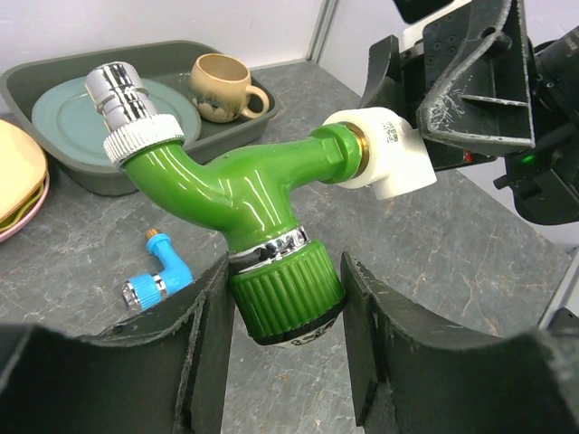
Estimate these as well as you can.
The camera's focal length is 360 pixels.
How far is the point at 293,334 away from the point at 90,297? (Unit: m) 0.334 meters
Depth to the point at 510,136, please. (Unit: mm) 187 millimeters
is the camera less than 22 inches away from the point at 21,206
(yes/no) Yes
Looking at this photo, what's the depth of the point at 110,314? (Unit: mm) 361 millimeters
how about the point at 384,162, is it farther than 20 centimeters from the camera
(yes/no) No
